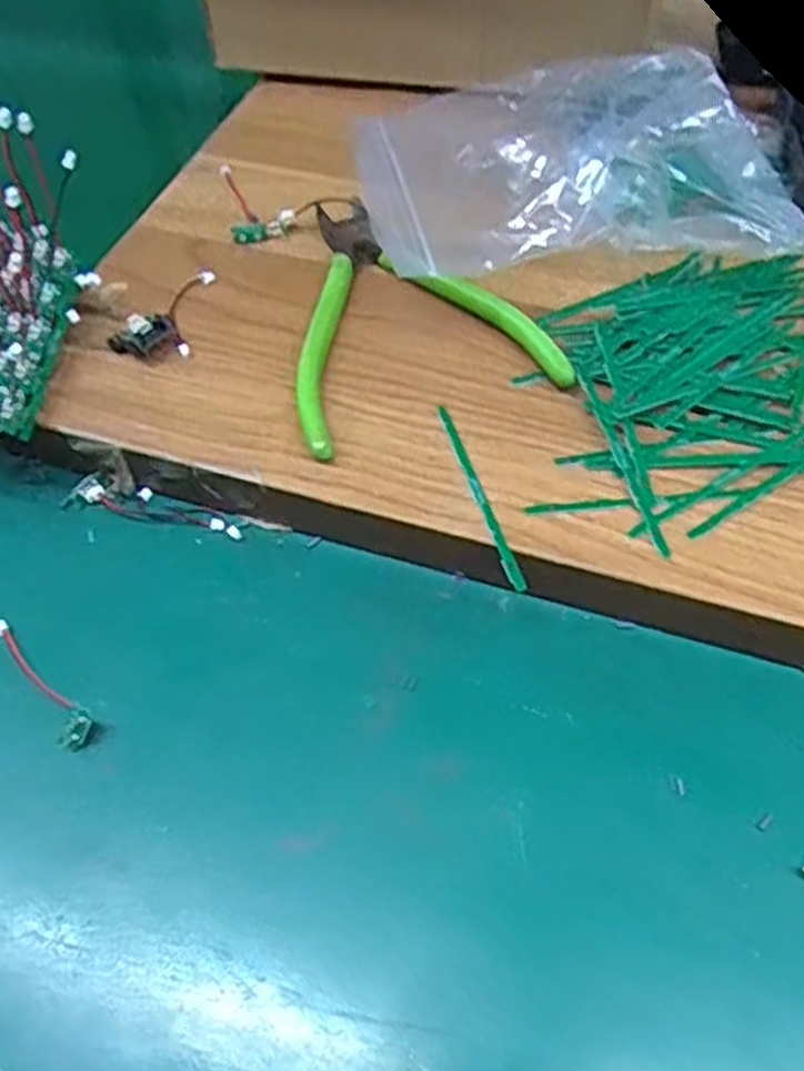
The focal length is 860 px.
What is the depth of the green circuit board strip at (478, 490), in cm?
31.0
